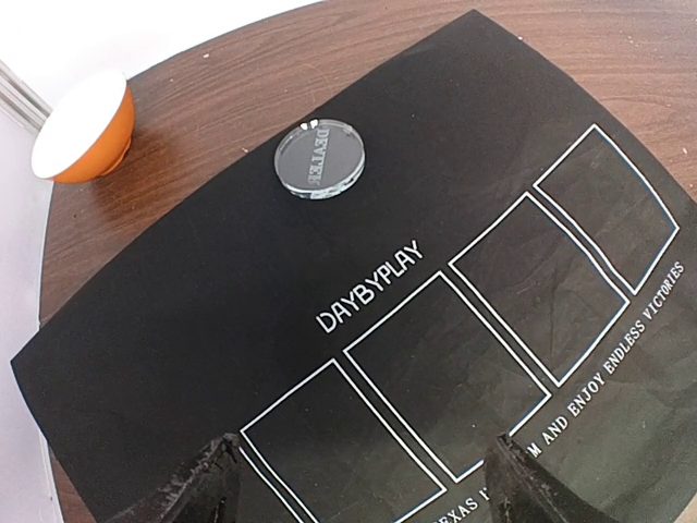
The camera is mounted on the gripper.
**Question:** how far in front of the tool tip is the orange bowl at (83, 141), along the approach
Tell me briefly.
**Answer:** Still 181 millimeters.

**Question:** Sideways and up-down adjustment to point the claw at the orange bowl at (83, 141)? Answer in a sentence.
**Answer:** Shift 226 millimeters to the left and 88 millimeters up.

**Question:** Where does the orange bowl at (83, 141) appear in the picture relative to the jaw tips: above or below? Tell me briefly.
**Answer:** The orange bowl at (83, 141) appears above the jaw tips in the picture.

